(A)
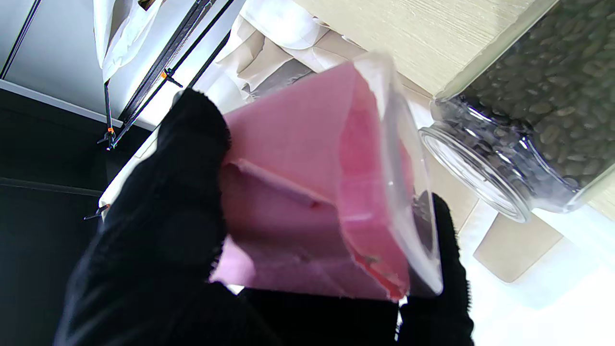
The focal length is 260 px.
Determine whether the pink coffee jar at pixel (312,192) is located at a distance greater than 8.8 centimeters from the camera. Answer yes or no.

no

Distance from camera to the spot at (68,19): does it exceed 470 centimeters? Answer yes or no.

no

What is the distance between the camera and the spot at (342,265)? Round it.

7 centimeters

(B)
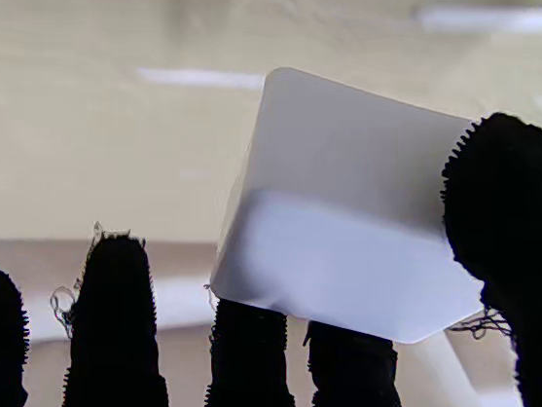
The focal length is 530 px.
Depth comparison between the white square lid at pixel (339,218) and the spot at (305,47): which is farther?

the spot at (305,47)

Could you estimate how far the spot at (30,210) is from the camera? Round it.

44 centimeters

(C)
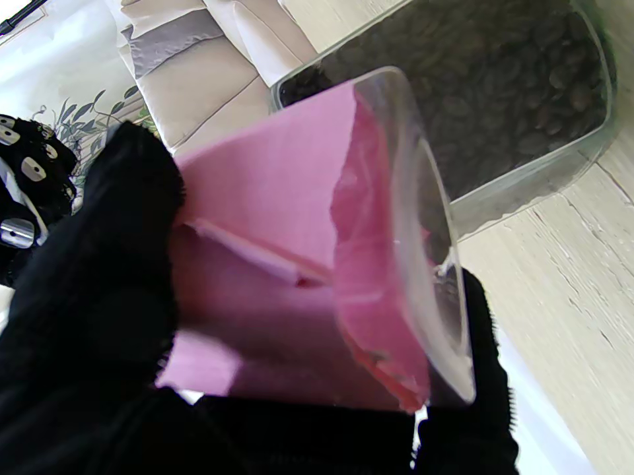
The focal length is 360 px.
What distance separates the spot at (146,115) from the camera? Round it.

63 centimeters

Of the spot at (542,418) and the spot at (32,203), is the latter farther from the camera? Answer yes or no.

no

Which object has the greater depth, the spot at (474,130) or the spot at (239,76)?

the spot at (239,76)

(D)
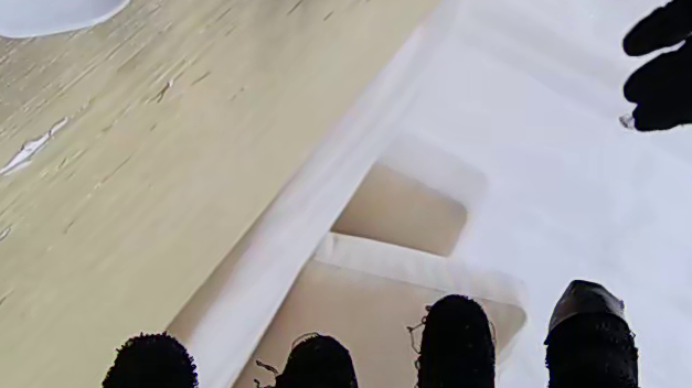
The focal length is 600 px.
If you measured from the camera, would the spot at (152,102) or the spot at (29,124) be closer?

the spot at (29,124)

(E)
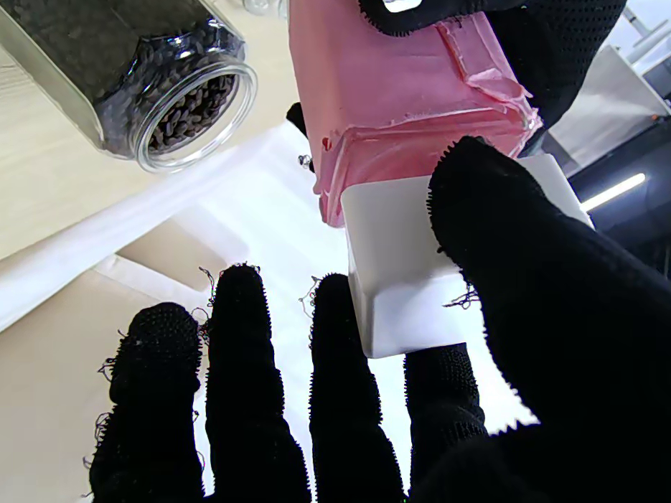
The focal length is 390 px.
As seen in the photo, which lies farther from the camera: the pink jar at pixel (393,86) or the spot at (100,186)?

the spot at (100,186)

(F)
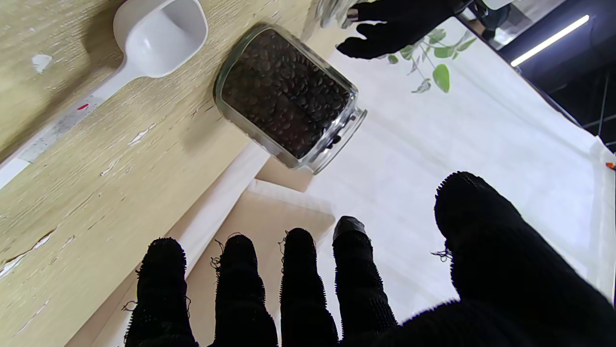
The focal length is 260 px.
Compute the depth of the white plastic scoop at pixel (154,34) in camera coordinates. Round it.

14 centimeters

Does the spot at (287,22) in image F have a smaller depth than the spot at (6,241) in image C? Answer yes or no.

no

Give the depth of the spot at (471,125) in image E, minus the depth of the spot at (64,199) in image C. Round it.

-7 centimeters

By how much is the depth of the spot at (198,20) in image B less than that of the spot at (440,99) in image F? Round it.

68 centimeters

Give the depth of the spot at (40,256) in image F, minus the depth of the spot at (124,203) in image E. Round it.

-37 centimeters

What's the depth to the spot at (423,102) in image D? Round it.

69 centimeters

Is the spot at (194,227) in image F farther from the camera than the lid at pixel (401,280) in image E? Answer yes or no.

yes

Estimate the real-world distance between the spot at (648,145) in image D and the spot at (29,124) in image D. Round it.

66 centimeters

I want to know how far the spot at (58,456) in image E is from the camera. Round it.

40 centimeters

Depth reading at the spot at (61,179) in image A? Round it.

241 centimeters

